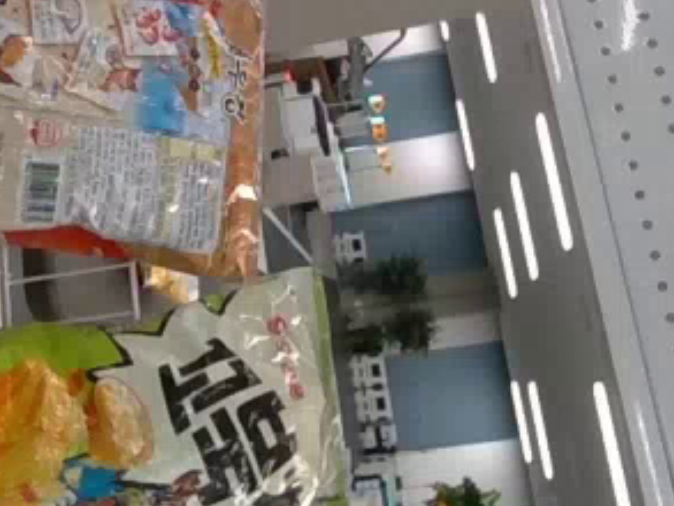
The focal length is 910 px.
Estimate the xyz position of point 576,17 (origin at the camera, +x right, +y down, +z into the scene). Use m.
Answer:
(0.128, -0.128, 0.494)

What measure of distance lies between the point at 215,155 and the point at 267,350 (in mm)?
109

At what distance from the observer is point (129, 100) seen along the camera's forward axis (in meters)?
0.465

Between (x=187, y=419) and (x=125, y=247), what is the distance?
0.312 feet

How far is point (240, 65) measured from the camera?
0.506 meters

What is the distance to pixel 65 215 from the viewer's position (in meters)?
0.447

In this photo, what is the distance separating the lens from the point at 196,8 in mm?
502

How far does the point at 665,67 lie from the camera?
48.6cm

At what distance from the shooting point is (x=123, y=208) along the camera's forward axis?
46.3cm

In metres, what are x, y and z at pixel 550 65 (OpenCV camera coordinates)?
(0.114, -0.101, 0.492)

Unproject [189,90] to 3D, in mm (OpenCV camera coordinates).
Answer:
(-80, -88, 484)

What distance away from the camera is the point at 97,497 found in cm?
42.5

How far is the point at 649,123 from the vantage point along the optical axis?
1.582 ft

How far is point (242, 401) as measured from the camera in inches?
17.96
